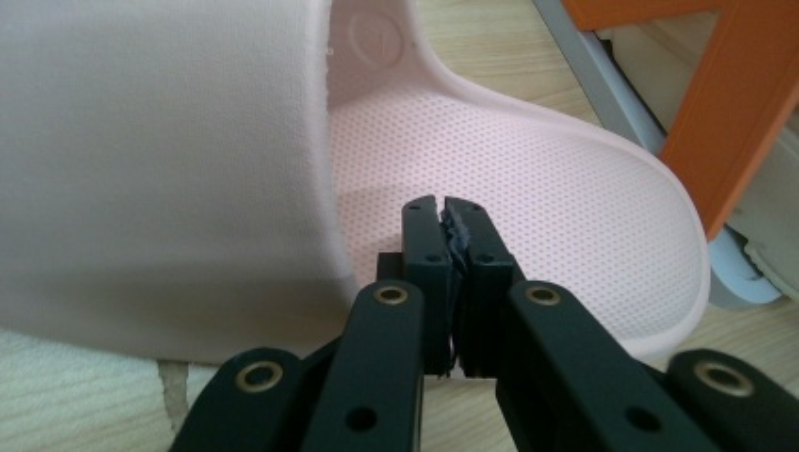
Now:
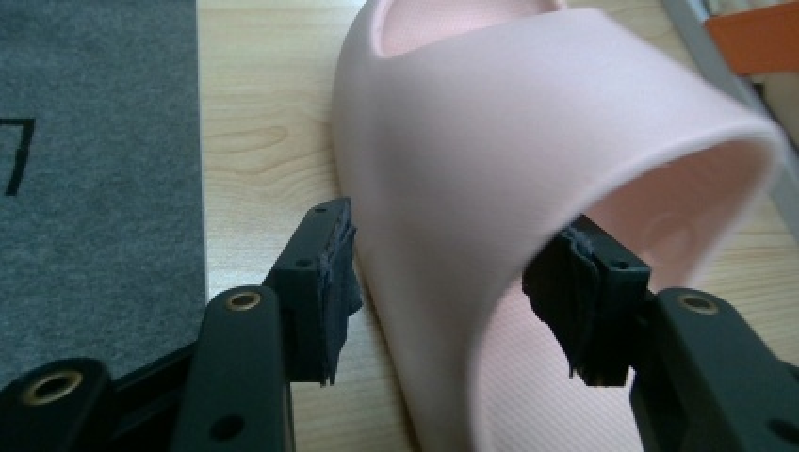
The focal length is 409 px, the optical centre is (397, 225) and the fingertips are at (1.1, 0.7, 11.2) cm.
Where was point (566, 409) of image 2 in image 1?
out of view
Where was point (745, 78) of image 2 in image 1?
[590, 34]
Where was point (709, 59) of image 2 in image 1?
[559, 23]
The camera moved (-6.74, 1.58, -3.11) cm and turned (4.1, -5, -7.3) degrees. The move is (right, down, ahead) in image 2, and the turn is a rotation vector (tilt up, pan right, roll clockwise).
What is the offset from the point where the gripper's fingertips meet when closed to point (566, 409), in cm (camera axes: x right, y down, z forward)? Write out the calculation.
Same point in image 1: out of view, so can't triangulate
Depth ≈ 12.1 cm
Right of the camera = (x - centre x) * depth / focal length = (566 - 397) * 12.1 / 409 = 5.0 cm
Down from the camera = (y - centre y) * depth / focal length = (409 - 225) * 12.1 / 409 = 5.4 cm
Offset = (right, down, depth) - fingertips = (5.0, 5.4, 12.1) - (1.1, 0.7, 11.2) = (3.9, 4.7, 0.9) cm
Between the fingers? no
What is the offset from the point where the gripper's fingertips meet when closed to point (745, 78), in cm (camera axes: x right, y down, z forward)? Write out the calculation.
Same point in image 1: (590, 34)
Lens distortion: small
Corrected for the turn = (590, 34) rotated by (-4.1, 5, 7.3) degrees = (651, 89)
Disparity in x = 651 - 745 = -94 px
Pixels from centre = 651 - 397 = 254 px
Depth = (focal length * move right - pixels from centre * move ahead) / disparity = (409 * (-6.74) - 254 * (-3.11)) / (-94) = (-2756.66 - (-789.94)) / (-94) = -1966.72 / (-94) = 20.9 cm
Right of the camera = (x - centre x) * depth / focal length = (745 - 397) * 20.9 / 409 = 17.8 cm
Down from the camera = (y - centre y) * depth / focal length = (78 - 225) * 20.9 / 409 = -7.5 cm
Offset = (right, down, depth) - fingertips = (17.8, -7.5, 20.9) - (1.1, 0.7, 11.2) = (16.7, -8.2, 9.7) cm
Between the fingers? no
